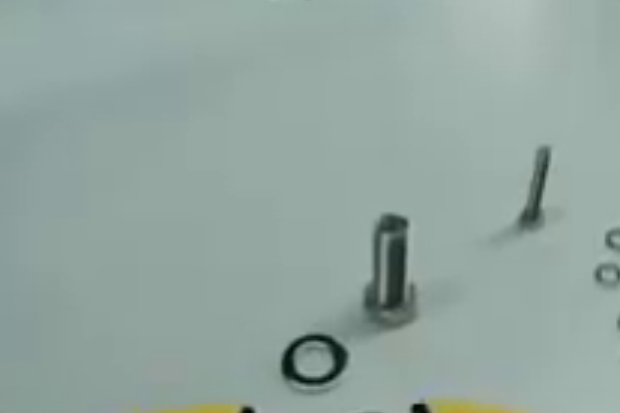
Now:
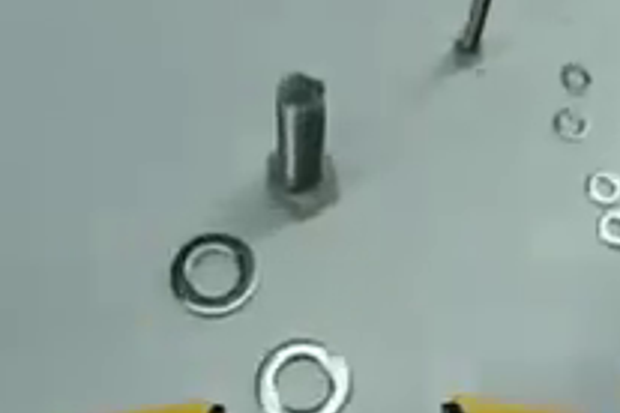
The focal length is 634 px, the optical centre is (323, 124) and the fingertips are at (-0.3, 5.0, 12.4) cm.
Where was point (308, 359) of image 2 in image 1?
out of view
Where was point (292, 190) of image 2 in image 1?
[382, 307]
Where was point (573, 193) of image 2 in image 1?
[608, 324]
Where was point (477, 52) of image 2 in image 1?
[538, 218]
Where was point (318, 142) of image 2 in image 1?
[402, 263]
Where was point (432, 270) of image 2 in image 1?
[486, 374]
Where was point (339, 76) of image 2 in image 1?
[421, 223]
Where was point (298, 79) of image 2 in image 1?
[387, 217]
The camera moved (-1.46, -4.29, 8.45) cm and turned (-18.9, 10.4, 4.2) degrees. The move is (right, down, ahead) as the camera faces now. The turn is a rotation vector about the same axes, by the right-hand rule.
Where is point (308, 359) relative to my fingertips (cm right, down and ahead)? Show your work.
Same point in image 1: out of view, so can't triangulate
Depth by eye ≈ 23.6 cm
Right of the camera ≈ -0.6 cm
Down from the camera ≈ 9.2 cm
Offset = (right, down, depth) - fingertips = (-0.6, 9.2, 23.6) - (-0.3, 5.0, 12.4) = (-0.3, 4.2, 11.2) cm
Would closing now pinch that exact spot? no
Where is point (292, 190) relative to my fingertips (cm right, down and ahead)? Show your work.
Same point in image 1: (382, 307)
Lens distortion: too large to triangulate
Depth by eye ≈ 26.5 cm
Right of the camera = (x - centre x) * depth / focal length = (292 - 323) * 26.5 / 634 = -1.3 cm
Down from the camera = (y - centre y) * depth / focal length = (190 - 124) * 26.5 / 634 = 2.8 cm
Offset = (right, down, depth) - fingertips = (-1.3, 2.8, 26.5) - (-0.3, 5.0, 12.4) = (-1.0, -2.2, 14.1) cm
Would closing now pinch that exact spot? no
